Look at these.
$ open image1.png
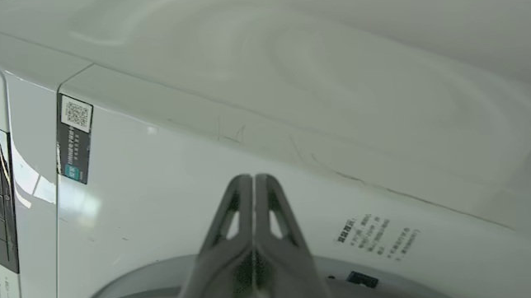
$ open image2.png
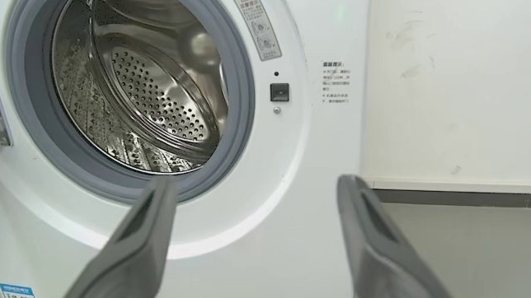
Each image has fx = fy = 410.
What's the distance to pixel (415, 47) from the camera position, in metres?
Estimated at 1.007 m.
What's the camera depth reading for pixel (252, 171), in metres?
The camera is 0.532 m from pixel (252, 171).
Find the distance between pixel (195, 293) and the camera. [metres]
Depth: 0.610 m.
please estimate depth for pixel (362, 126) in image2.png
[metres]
It's about 0.466 m away.
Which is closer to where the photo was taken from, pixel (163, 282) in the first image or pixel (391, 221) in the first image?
That's pixel (391, 221) in the first image.
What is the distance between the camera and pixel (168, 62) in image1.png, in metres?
About 0.347 m.
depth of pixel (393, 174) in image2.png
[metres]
Somewhere near 1.135 m.
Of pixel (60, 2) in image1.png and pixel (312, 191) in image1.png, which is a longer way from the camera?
Farther: pixel (60, 2) in image1.png
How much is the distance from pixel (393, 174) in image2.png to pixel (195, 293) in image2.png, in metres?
My estimate is 0.713 m.
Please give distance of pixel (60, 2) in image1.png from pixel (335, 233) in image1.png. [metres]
About 0.365 m.
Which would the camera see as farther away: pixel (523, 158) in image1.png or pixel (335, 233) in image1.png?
Pixel (523, 158) in image1.png sits farther back.
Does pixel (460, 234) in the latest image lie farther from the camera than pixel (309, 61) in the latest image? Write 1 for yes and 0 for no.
1
